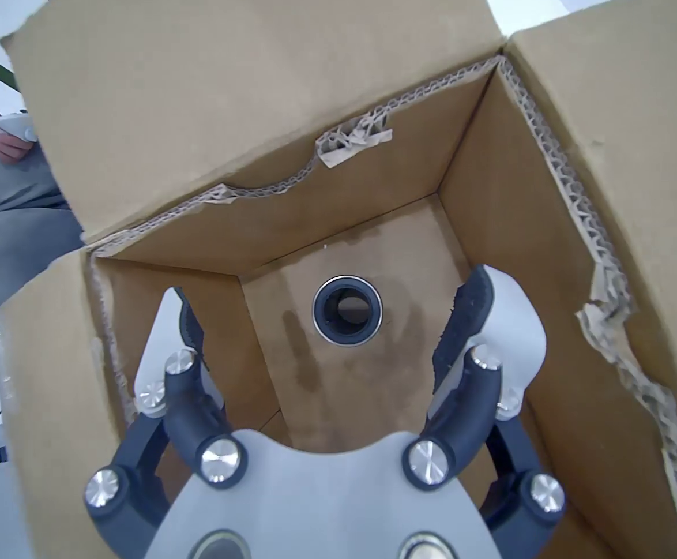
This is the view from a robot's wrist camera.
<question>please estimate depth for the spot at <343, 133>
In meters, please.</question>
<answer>0.124 m or so.</answer>
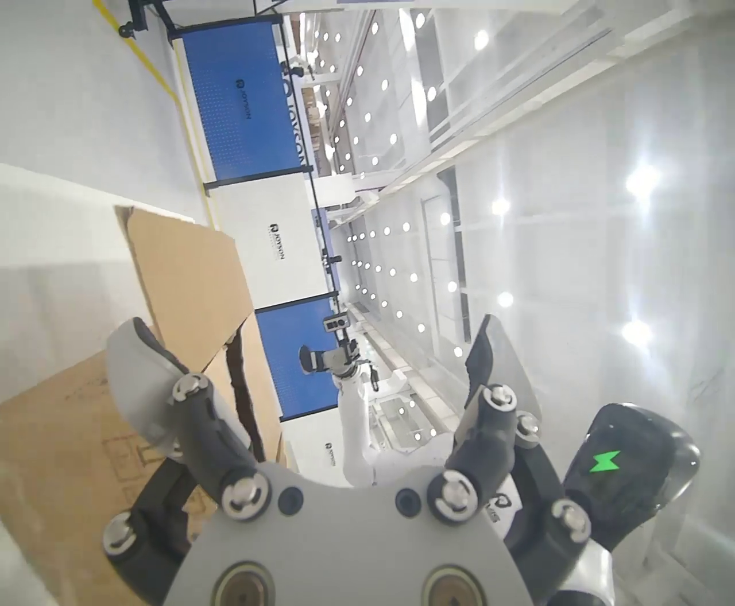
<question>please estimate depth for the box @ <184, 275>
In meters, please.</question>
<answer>0.194 m or so.</answer>
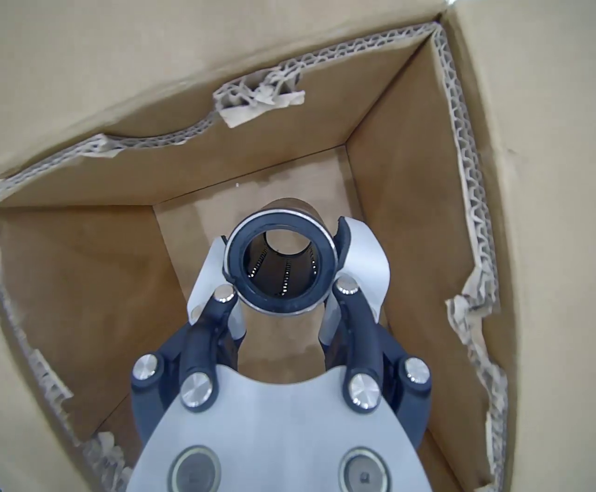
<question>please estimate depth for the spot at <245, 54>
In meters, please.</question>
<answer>0.075 m or so.</answer>
